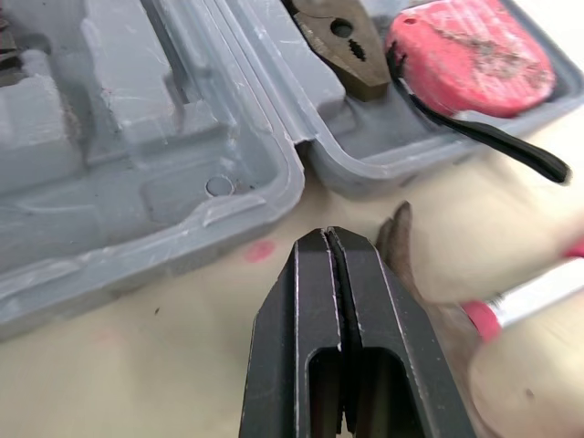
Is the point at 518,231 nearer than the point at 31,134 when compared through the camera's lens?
No

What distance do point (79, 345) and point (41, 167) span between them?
4.7 cm

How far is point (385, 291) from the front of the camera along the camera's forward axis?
6.7 cm

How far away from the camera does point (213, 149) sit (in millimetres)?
112

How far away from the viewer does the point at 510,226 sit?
0.127 meters

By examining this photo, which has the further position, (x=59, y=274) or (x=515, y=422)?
(x=515, y=422)

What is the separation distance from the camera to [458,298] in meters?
0.113

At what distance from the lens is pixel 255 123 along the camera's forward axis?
0.100m

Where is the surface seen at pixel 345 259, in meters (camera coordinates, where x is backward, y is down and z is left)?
(-0.077, 0.009, -0.011)

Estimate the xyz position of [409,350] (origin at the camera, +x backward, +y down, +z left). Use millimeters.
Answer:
(-57, 21, -19)

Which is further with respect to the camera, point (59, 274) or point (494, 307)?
point (494, 307)

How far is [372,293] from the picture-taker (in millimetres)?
66

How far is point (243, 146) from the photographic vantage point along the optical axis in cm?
10.9

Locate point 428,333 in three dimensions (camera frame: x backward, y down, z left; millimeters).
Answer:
(-61, 20, -23)

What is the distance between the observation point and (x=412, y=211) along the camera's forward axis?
0.397 feet

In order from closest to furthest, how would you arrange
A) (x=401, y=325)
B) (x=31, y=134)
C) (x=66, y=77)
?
(x=401, y=325) < (x=31, y=134) < (x=66, y=77)

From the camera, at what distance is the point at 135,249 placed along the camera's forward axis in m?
0.079

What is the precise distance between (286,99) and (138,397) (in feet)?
0.302

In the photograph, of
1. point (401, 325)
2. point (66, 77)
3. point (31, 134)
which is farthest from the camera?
point (66, 77)

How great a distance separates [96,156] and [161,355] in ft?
0.193

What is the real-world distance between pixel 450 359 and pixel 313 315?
0.053 metres

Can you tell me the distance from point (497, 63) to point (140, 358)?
0.152 metres
